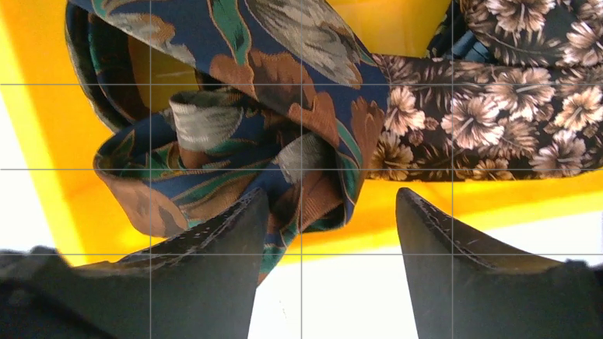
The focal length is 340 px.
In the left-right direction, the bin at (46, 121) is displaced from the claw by 0.118 m left.
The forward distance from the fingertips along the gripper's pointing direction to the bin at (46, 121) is 0.016 m.
